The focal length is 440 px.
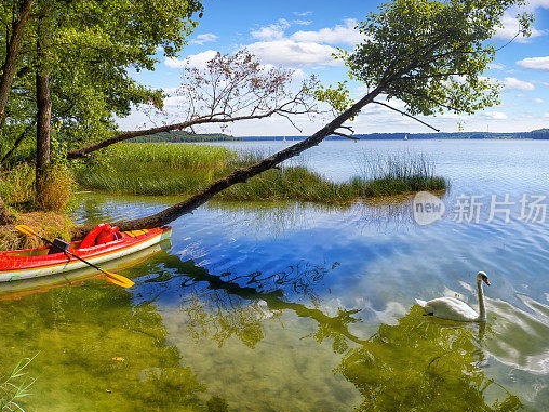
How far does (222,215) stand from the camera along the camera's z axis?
1288cm

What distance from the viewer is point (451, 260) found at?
9087 mm

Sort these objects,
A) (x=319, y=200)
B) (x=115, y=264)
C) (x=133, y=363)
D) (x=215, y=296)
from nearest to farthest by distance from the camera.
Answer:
1. (x=133, y=363)
2. (x=215, y=296)
3. (x=115, y=264)
4. (x=319, y=200)

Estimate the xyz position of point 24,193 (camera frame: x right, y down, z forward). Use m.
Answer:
(-5.43, -0.28, 8.95)

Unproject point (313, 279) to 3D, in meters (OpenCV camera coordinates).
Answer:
(0.67, 1.30, 7.92)

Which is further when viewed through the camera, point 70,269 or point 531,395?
point 70,269

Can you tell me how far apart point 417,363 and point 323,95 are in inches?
205

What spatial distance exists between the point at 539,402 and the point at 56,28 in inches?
369

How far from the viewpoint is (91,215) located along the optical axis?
1224cm

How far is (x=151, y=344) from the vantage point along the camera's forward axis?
513cm

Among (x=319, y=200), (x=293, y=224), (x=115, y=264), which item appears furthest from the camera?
(x=319, y=200)

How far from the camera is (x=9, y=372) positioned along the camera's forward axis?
4.21m

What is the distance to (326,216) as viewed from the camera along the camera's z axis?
1309 cm

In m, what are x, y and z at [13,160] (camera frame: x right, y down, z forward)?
(-8.73, -1.52, 13.74)

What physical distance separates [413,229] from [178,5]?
768 centimetres

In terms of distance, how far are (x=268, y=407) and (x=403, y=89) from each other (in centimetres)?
650

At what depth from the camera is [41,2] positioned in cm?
702

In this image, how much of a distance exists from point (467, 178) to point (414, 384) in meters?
19.8

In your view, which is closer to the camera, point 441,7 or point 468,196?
point 441,7

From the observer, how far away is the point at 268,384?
4513 millimetres

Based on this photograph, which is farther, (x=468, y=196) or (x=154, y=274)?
(x=468, y=196)

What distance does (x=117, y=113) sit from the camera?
1584 cm

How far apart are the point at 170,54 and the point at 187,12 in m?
1.24
